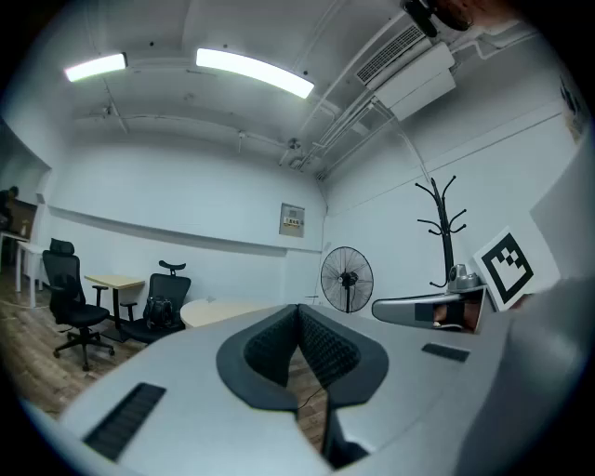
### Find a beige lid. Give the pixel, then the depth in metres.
I don't see the beige lid anywhere in the frame.

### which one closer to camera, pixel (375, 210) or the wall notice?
pixel (375, 210)

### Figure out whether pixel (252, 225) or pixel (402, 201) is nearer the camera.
pixel (402, 201)

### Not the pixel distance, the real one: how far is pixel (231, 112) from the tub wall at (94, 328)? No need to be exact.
I don't see the tub wall anywhere in the frame.

